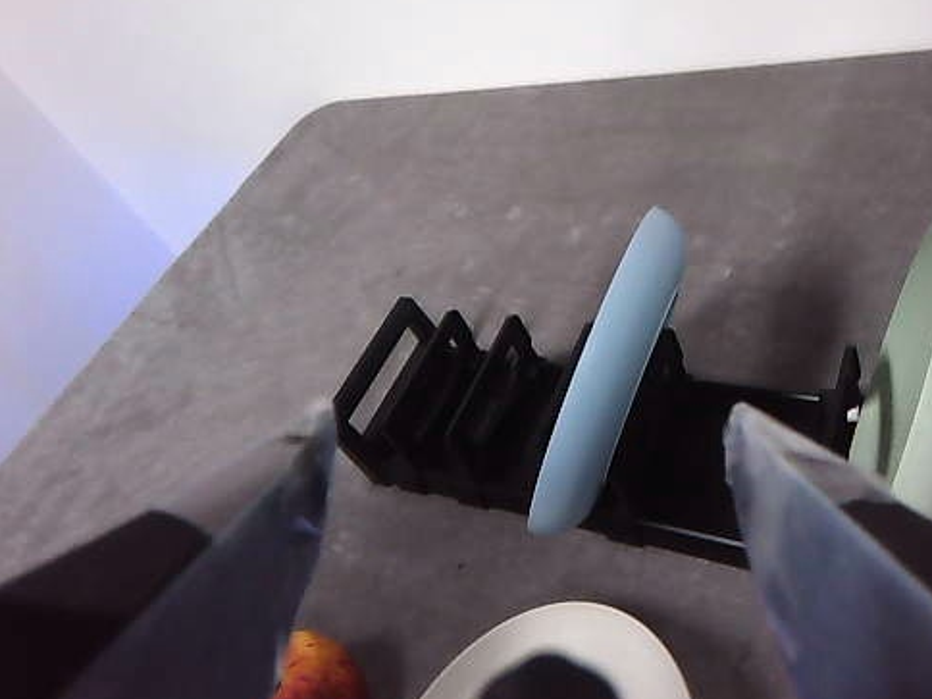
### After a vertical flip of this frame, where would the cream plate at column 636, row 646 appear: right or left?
Right

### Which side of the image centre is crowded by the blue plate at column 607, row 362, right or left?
Right

